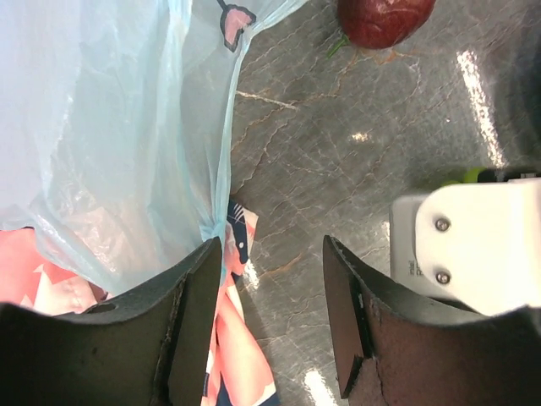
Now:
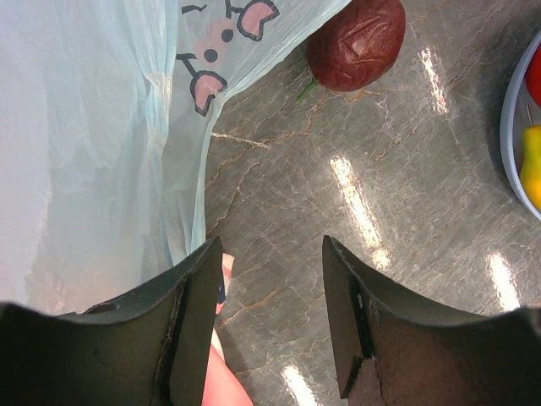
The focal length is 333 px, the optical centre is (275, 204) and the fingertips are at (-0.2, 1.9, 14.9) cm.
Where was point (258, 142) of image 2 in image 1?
[286, 103]
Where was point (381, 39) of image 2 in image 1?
out of view
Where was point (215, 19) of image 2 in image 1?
out of view
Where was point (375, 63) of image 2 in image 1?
[407, 15]
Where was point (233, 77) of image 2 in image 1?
[262, 11]
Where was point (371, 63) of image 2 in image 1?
[403, 13]
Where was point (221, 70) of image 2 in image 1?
[250, 5]
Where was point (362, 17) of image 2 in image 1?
out of view
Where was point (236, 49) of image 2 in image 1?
out of view
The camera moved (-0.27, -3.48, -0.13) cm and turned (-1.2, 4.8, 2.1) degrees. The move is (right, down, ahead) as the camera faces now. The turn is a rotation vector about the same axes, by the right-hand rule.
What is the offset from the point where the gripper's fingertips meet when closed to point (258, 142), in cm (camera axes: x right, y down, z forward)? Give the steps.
Match in image 1: (286, 103)
Lens distortion: small
Corrected for the turn = (286, 103) rotated by (1.2, -4.8, -2.1) degrees = (254, 95)
Parallax in y = 95 - 142 = -47 px
Pixels from centre = 95 - 204 = -109 px
Depth = (focal length × move down - pixels from centre × move ahead) / parallax = (333 × (-3.48) - (-109) × (-0.13)) / (-47) = (-1158.84 - 14.17) / (-47) = -1173.01 / (-47) = 25.0 cm
Right of the camera = (x - centre x) × depth / focal length = (258 - 275) × 25.0 / 333 = -1.3 cm
Down from the camera = (y - centre y) × depth / focal length = (142 - 204) × 25.0 / 333 = -4.7 cm
Offset = (right, down, depth) - fingertips = (-1.3, -4.7, 25.0) - (-0.2, 1.9, 14.9) = (-1.1, -6.6, 10.1) cm
Between the fingers? no
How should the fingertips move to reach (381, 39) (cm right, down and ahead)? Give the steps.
Match in image 1: out of view, so can't triangulate
Depth ≈ 19.4 cm
Right of the camera ≈ 6.3 cm
Down from the camera ≈ -9.7 cm
Offset = (right, down, depth) - fingertips = (6.3, -9.7, 19.4) - (-0.2, 1.9, 14.9) = (6.5, -11.6, 4.5) cm
Between the fingers? no
